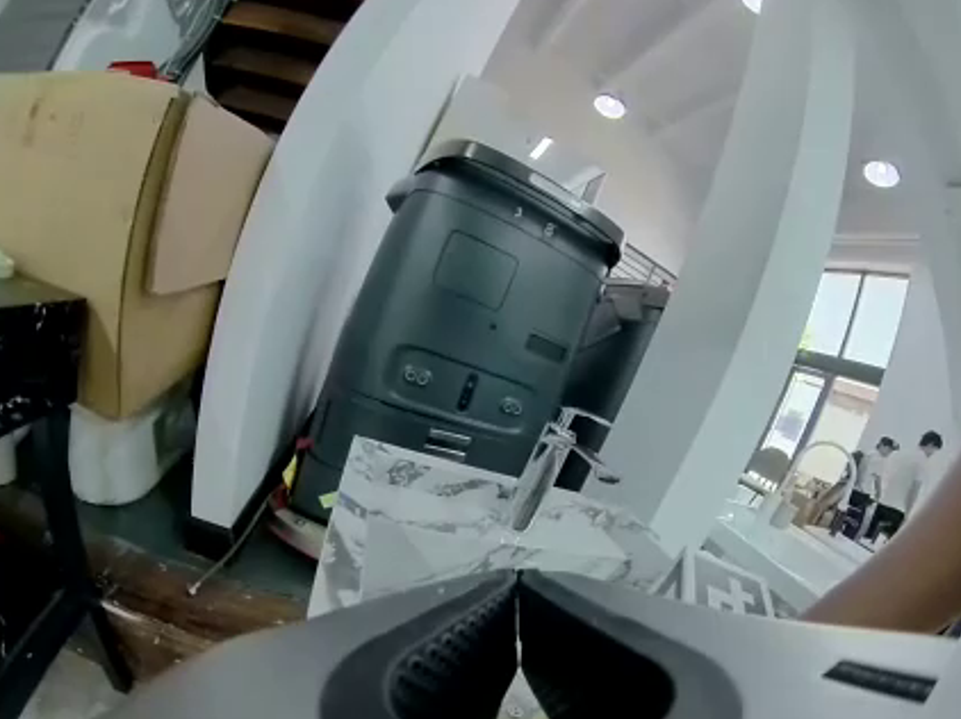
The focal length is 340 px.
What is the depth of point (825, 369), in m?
4.353
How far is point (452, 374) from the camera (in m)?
0.721
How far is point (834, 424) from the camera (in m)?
4.066
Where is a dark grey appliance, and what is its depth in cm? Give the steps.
Position in the image: (483, 328)
Edges: (350, 316), (563, 389)
Apparent size = √((563 - 350)² + (389 - 316)²) = 225 px
Actual size ≈ 51.8 cm
Distance from the camera = focal length · actual size / apparent size = 340 · 51.8 / 225 = 78.3 cm
